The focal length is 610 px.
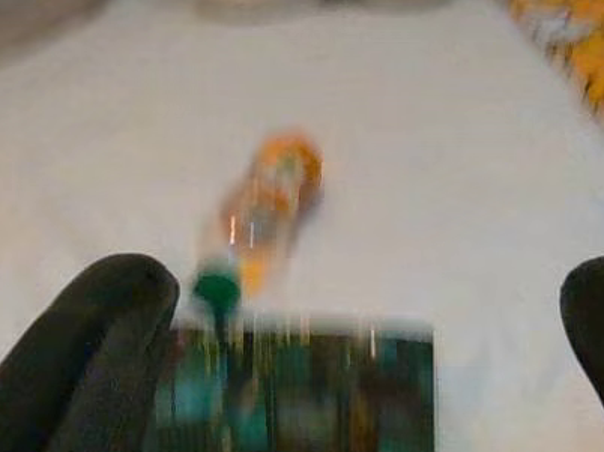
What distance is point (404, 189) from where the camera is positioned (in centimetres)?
50.3

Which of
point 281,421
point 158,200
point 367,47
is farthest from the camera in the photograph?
point 367,47

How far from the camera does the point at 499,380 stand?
31.5cm

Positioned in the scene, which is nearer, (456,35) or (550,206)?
(550,206)

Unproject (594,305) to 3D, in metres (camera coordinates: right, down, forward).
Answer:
(0.045, 0.012, 0.092)

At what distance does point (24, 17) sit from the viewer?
3.309 feet

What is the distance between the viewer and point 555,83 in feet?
2.26

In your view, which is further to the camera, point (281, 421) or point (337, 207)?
point (337, 207)

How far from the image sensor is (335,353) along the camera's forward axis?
1.057 feet

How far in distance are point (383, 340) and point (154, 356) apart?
245 mm

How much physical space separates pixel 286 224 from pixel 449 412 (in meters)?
0.19

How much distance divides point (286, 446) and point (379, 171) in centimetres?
30.2

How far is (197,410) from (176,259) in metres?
0.15

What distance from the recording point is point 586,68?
27.30 inches

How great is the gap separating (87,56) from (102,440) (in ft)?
3.11

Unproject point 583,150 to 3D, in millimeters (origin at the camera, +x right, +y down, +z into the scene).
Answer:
(250, -67, 537)

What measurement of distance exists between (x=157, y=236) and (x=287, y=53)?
19.02 inches

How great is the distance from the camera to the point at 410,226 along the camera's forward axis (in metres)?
0.45

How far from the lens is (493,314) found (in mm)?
359

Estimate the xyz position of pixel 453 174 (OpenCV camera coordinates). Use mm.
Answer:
(129, -43, 521)

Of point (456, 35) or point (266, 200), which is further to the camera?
point (456, 35)

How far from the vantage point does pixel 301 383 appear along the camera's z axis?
1.013 feet

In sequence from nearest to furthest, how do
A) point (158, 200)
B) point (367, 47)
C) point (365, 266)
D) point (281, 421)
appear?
point (281, 421) < point (365, 266) < point (158, 200) < point (367, 47)
